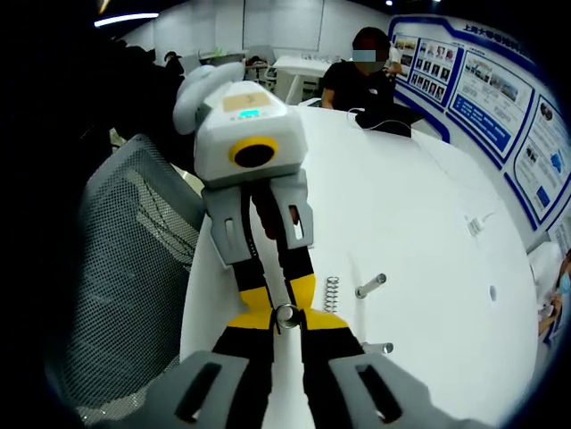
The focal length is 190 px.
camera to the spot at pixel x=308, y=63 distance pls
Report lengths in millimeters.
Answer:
1670 millimeters from the camera.
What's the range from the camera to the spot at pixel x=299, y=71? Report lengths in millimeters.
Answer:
Roughly 1378 millimeters from the viewpoint.
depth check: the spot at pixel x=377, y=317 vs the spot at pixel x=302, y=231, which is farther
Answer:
I'd go with the spot at pixel x=377, y=317.
